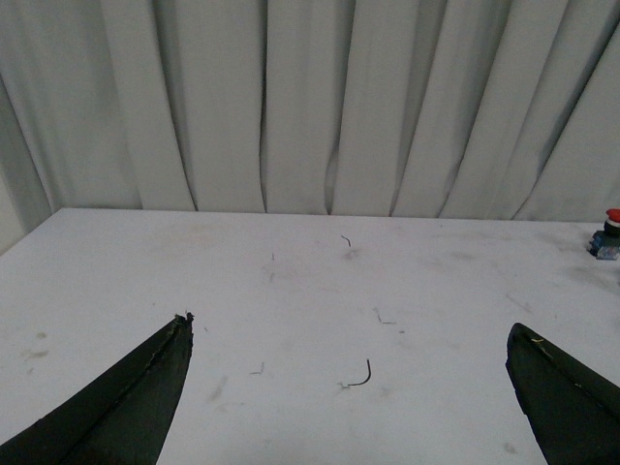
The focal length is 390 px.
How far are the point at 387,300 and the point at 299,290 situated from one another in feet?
0.385

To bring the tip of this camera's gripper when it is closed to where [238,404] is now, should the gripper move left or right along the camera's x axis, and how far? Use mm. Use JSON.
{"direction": "left", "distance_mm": 77}

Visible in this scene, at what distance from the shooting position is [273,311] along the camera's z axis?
483 millimetres

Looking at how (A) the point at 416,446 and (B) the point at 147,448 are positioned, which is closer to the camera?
(B) the point at 147,448

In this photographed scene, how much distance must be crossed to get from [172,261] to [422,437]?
0.401 meters

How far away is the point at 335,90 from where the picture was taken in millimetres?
556

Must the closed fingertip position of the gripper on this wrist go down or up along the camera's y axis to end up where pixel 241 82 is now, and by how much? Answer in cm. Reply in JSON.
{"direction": "up", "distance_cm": 24.4}

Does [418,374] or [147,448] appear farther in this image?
[418,374]

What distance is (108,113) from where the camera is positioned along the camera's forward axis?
586 millimetres

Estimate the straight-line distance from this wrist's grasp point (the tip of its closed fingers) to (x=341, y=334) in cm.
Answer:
36.3

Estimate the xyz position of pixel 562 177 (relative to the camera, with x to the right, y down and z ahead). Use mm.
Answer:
(425, -102, 646)

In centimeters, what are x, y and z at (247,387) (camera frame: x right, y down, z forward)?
(-6.3, 14.9, 38.3)

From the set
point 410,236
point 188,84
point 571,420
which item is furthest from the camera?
point 410,236

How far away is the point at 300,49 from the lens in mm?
520

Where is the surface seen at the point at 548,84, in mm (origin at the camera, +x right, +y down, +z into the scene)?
(344, -221, 552)

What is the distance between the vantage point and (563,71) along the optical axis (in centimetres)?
54.1

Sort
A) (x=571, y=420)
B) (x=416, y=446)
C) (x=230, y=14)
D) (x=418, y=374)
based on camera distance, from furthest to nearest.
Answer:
1. (x=230, y=14)
2. (x=418, y=374)
3. (x=416, y=446)
4. (x=571, y=420)

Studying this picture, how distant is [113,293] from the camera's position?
0.503 m

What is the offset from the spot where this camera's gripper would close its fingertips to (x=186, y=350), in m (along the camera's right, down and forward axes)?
(-0.040, 0.007, -0.005)

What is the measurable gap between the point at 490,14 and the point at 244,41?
13.06 inches

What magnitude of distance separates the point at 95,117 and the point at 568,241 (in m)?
0.795

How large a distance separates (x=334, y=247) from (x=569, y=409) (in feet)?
1.746

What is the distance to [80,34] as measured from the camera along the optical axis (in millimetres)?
520

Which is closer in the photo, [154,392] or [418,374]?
[154,392]

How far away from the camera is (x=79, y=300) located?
48.7 cm

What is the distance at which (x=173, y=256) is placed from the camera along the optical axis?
1.885 feet

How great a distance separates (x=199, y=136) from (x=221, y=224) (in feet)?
0.488
